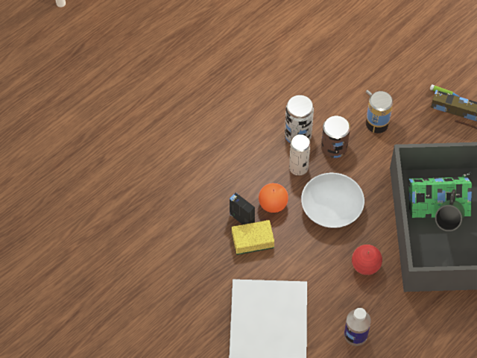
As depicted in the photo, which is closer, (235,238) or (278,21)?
(235,238)

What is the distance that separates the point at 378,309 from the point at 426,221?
295 millimetres

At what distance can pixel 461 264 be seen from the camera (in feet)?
10.306

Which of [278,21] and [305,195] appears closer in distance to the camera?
[305,195]

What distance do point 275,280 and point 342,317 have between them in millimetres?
198

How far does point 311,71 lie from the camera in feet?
11.380

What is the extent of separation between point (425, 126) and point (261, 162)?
0.479 meters

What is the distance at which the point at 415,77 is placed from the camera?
3454 millimetres

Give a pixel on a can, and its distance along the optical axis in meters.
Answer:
(335,136), 3.223 meters

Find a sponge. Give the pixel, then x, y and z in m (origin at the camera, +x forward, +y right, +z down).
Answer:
[253,237], at (3.145, 0.039, 0.155)

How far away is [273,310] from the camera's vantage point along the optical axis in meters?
3.056

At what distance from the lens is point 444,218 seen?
3.156m

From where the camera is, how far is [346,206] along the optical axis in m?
3.232

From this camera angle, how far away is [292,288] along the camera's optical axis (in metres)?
3.088

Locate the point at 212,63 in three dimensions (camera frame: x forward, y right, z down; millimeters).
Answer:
(3485, -75, -338)

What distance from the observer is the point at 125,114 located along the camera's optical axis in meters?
3.396

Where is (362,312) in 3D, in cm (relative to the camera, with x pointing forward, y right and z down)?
(292.9, 30.6, 33.0)

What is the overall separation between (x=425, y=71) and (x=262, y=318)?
0.925 m
